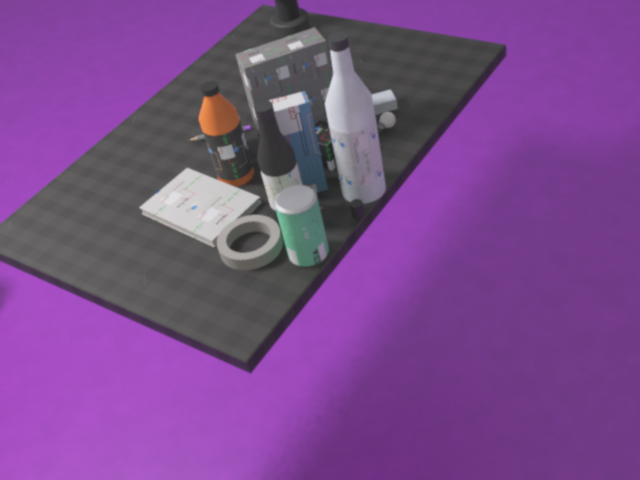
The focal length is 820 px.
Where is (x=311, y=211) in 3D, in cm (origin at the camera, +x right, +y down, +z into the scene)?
(-1.3, -4.3, 125.1)

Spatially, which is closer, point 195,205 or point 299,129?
point 299,129

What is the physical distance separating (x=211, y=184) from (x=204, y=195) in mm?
31

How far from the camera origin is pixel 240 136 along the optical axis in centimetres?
145.5

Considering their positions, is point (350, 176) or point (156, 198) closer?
point (350, 176)

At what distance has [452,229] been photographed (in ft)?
8.175

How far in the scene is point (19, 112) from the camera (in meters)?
3.434

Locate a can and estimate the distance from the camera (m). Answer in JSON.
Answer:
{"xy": [302, 225], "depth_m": 1.258}

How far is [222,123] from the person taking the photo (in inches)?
55.69

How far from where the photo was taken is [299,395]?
7.020 ft

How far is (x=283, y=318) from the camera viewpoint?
125.5 centimetres

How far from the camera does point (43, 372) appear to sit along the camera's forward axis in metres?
2.349

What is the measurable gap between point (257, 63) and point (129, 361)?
1194 mm

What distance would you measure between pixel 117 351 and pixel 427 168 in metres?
1.145

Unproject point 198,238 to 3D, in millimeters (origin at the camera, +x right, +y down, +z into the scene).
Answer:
(-209, -3, 1416)

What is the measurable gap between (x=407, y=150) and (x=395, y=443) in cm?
81.7

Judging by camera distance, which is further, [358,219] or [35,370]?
[35,370]

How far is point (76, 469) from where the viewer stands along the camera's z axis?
2.089 meters

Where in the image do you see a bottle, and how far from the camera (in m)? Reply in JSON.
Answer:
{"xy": [353, 127], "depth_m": 1.304}
